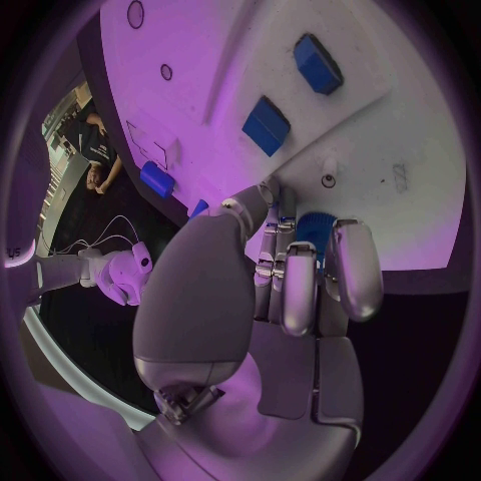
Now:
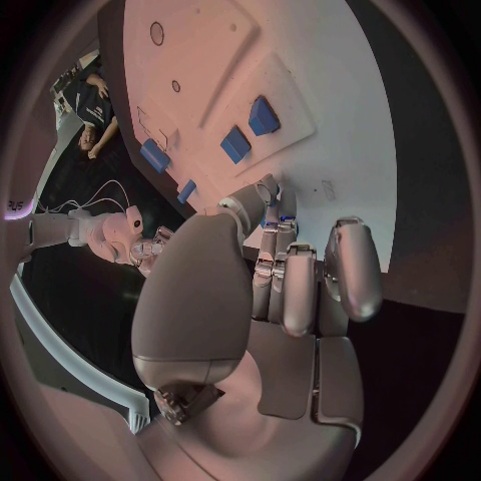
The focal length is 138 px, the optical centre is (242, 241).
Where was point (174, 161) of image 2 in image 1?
[179, 181]
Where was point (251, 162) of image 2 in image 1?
[290, 152]
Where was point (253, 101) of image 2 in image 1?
[292, 46]
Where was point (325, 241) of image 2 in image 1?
[383, 246]
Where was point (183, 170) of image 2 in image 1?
[191, 190]
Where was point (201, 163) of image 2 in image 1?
[213, 175]
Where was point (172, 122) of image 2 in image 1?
[170, 130]
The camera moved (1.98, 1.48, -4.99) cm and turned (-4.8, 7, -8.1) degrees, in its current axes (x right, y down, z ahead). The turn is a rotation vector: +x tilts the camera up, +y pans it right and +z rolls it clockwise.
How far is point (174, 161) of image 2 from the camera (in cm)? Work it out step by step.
Same point in image 1: (179, 181)
Lens distortion: too large to triangulate
Depth ≈ 24.8 cm
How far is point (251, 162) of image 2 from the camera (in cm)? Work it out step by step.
Same point in image 1: (290, 152)
Lens distortion: too large to triangulate
Depth ≈ 13.4 cm
